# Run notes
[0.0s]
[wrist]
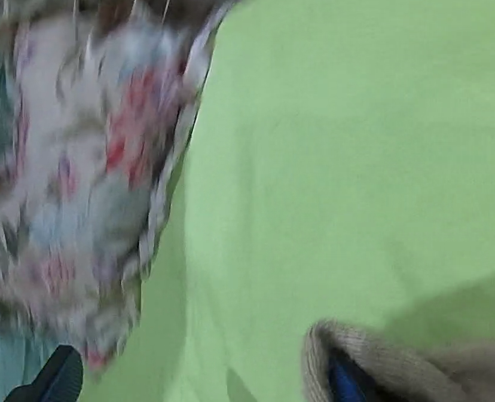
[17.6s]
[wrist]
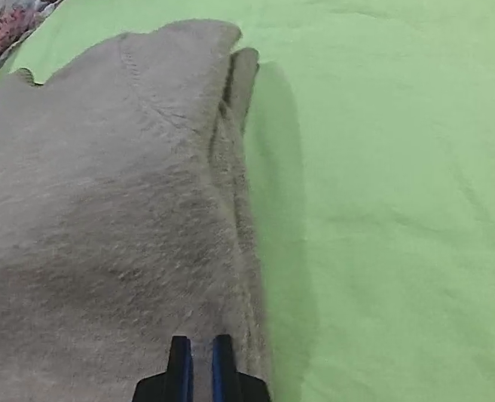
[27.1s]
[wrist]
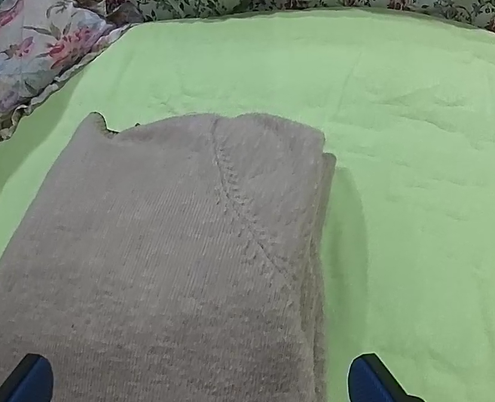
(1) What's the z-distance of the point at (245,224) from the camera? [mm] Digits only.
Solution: 191
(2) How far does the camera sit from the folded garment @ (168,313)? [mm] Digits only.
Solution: 167
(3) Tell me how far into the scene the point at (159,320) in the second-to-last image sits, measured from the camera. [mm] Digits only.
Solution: 115
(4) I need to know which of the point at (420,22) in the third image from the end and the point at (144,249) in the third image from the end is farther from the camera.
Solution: point at (144,249) in the third image from the end
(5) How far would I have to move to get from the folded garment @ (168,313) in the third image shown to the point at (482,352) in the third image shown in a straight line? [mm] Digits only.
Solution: 180
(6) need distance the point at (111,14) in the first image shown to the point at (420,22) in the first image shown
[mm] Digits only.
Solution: 285
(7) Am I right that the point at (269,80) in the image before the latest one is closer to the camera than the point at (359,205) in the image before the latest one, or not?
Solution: No
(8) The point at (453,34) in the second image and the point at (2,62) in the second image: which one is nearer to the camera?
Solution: point at (453,34) in the second image
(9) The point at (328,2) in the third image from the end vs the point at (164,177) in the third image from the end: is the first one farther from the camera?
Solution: No
